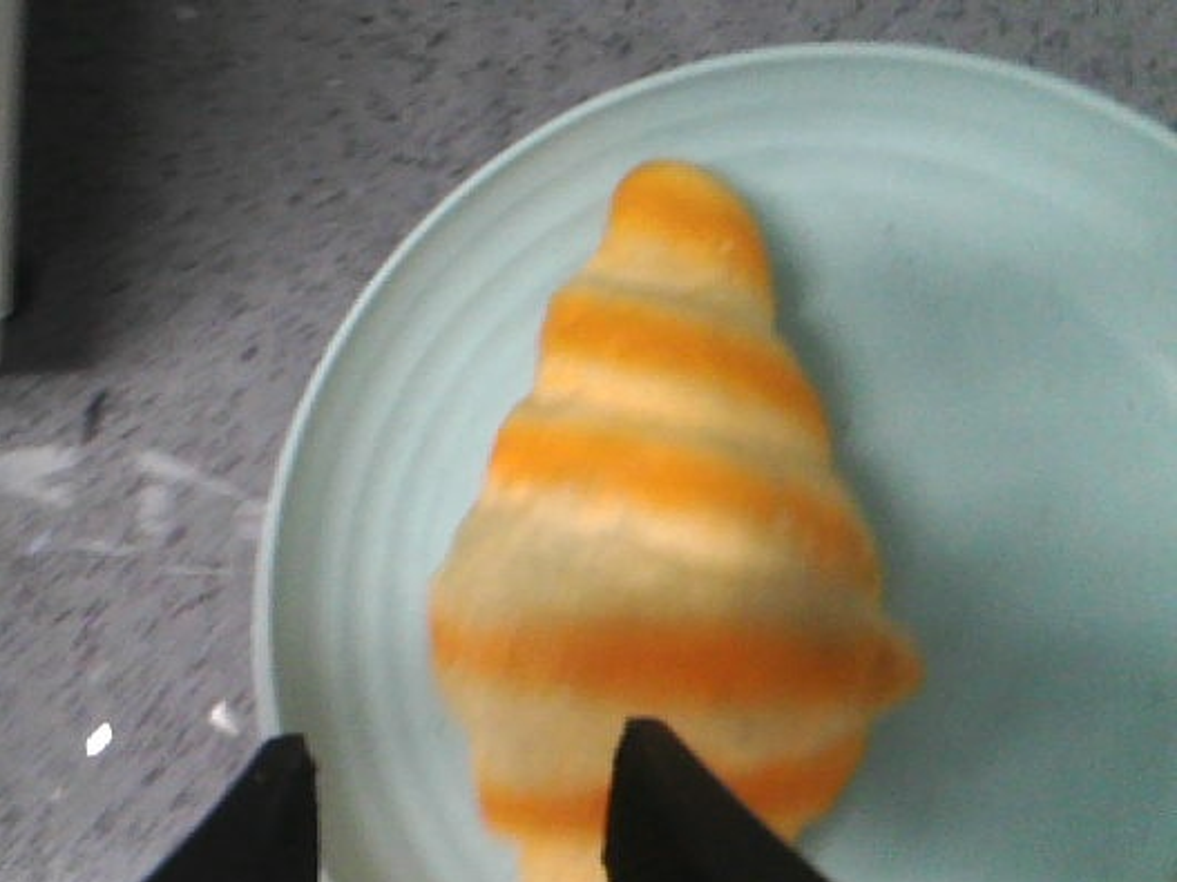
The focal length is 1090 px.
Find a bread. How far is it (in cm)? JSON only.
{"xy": [664, 557], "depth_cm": 17.4}
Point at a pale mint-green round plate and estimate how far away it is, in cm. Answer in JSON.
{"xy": [970, 213], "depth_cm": 21.3}
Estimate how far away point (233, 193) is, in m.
0.249
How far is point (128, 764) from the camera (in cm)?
23.0
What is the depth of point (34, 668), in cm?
23.7
